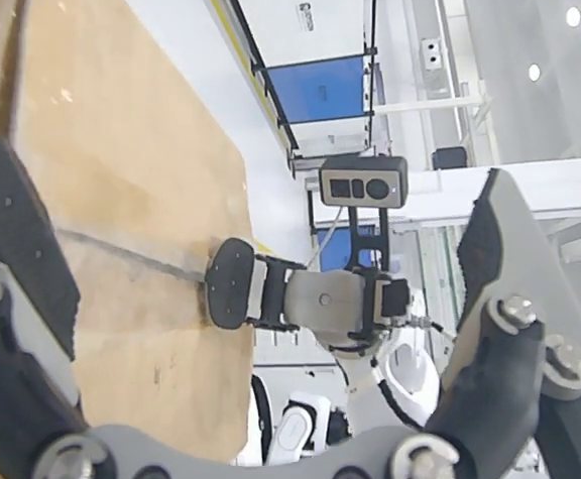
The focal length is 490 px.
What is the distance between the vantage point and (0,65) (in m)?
0.136

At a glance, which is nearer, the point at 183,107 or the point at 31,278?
the point at 31,278

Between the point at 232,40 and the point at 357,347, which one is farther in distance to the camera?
the point at 232,40

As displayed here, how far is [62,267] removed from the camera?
0.110 metres

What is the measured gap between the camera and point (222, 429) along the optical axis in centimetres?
35.5

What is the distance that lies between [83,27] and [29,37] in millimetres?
37

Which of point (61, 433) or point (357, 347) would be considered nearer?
point (61, 433)

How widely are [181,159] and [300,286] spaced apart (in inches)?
5.06

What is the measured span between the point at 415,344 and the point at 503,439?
406 mm

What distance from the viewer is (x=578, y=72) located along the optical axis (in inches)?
214.07

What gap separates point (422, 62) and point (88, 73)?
6561 millimetres

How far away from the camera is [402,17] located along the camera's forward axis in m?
5.947

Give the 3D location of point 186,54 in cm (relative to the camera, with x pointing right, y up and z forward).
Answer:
(-56.4, 100.3, 248.1)

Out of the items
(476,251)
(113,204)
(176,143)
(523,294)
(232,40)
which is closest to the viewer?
(523,294)

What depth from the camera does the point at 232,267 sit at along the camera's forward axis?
326 mm

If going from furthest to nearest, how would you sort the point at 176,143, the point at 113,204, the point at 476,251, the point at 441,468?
the point at 176,143
the point at 113,204
the point at 476,251
the point at 441,468

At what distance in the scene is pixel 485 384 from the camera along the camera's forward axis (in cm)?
7.8

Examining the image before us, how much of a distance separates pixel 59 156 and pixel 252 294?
0.641 feet

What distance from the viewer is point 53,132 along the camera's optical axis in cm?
16.0

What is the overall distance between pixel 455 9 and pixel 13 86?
7.248 meters

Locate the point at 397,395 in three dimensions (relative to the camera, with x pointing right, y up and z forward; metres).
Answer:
(0.088, -0.128, 0.435)

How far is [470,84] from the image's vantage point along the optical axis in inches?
250.56

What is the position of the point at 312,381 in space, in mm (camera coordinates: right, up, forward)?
(132, -886, 3267)
